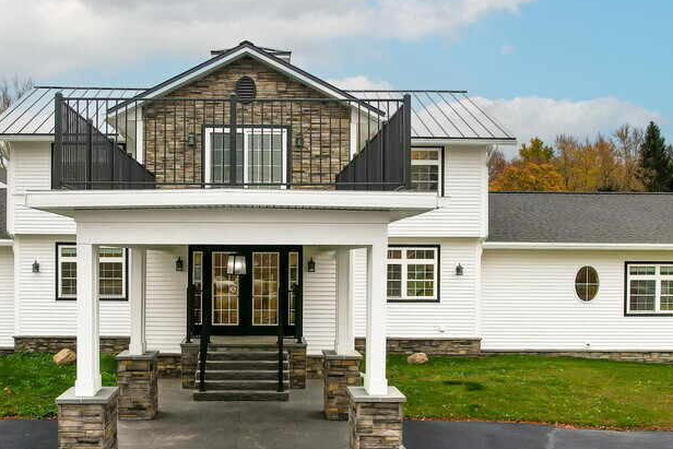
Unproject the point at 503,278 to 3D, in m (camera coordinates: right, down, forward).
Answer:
(4.25, 1.42, 19.07)

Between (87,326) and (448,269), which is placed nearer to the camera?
(87,326)

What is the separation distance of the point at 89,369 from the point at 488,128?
43.7ft

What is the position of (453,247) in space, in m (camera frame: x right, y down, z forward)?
(2.93, 0.62, 18.68)

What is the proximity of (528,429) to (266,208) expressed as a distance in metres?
6.11

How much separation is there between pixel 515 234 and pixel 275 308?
7.08 meters

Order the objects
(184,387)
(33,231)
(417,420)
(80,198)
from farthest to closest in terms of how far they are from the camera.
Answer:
1. (33,231)
2. (184,387)
3. (417,420)
4. (80,198)

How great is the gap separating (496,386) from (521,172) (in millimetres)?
35830

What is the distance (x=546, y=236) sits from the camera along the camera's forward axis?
1917cm

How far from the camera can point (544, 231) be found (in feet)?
64.0

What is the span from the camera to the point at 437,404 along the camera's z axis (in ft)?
41.7

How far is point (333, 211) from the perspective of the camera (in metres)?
8.06

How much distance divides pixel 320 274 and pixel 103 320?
5594mm

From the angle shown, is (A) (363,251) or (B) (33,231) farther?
(B) (33,231)

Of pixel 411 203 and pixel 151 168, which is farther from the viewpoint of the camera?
pixel 151 168

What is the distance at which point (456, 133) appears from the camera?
18.4 m

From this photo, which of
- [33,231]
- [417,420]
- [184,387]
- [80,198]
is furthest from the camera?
[33,231]

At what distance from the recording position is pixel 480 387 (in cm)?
1431

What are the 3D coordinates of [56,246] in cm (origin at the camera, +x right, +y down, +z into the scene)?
(-708, 55, 1767)

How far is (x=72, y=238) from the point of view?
17.6m

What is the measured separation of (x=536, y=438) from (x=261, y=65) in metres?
9.10

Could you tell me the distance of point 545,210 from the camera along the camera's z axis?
69.0 feet

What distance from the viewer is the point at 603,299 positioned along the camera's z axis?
19292mm
